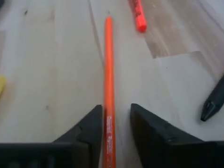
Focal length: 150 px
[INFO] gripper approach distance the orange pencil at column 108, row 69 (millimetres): 12
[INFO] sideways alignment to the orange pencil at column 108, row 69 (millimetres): left 5
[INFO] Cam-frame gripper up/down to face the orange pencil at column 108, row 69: up
